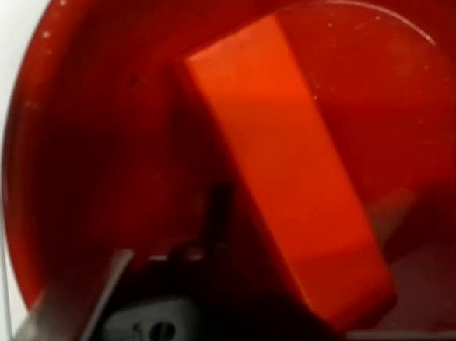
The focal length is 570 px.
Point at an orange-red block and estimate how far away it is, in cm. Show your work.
Pixel: (243, 74)
Endpoints: (226, 37), (357, 320)
Size in pixels = sqrt((357 - 226)^2 + (320 - 37)^2) = 312 px
Real size: about 8.5 cm
Depth = focal length * real size / size in pixels = 570 * 8.5 / 312 = 15.5 cm
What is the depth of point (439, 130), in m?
0.164
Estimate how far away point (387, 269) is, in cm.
16.4
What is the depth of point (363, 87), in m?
0.161
